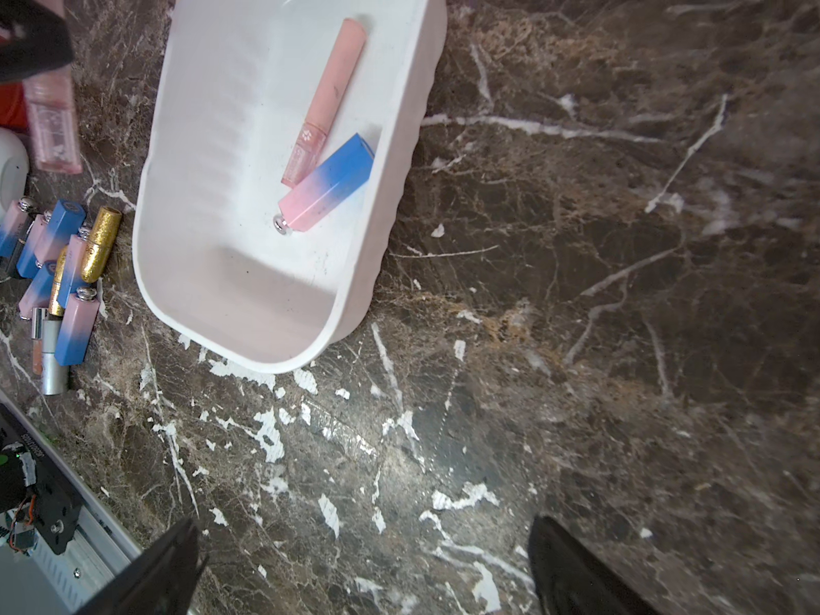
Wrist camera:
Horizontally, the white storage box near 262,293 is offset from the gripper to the left.
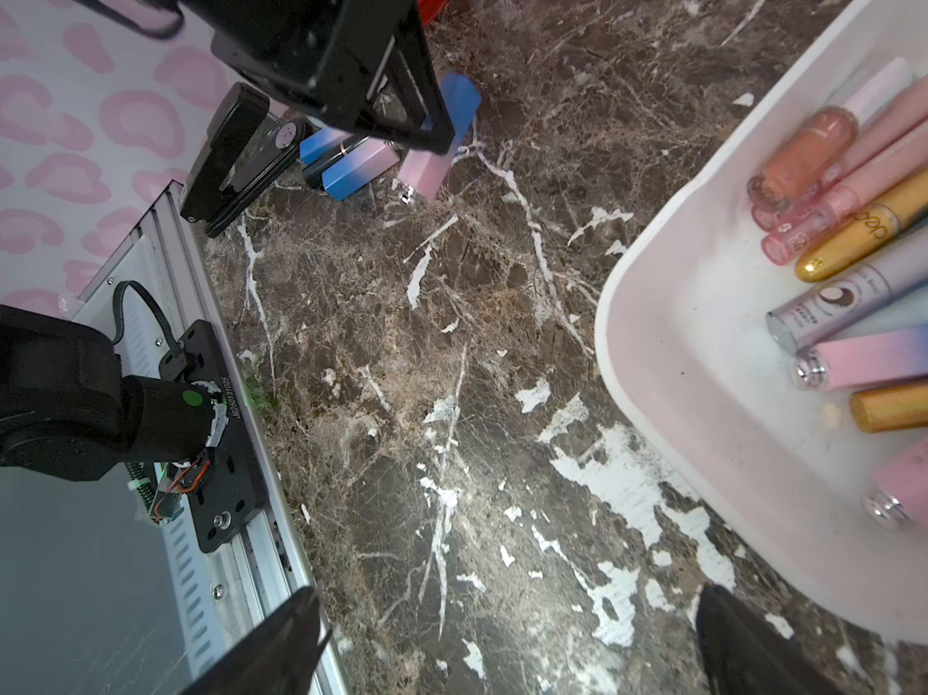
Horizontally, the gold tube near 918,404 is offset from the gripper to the right.
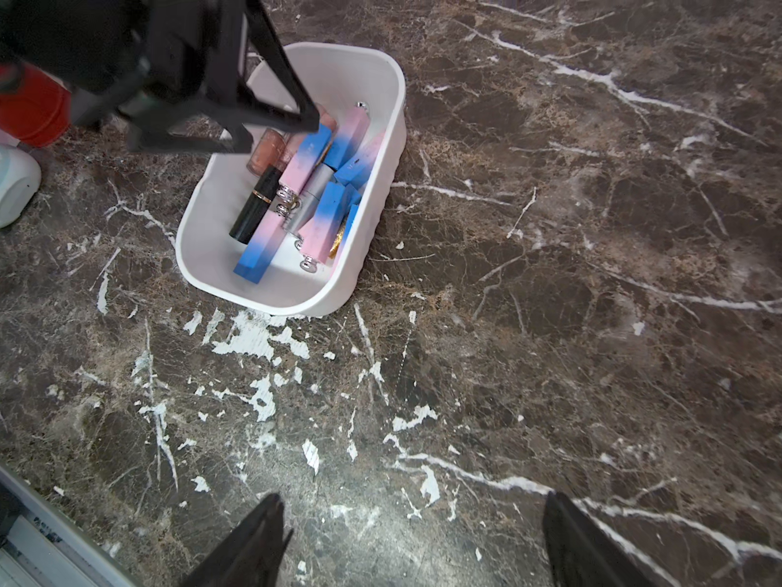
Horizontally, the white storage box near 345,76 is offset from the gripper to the left.
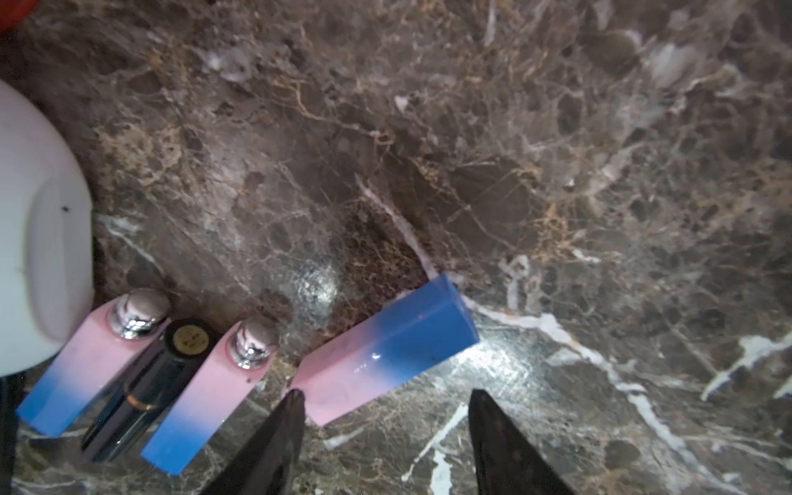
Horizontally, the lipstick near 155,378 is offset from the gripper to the left.
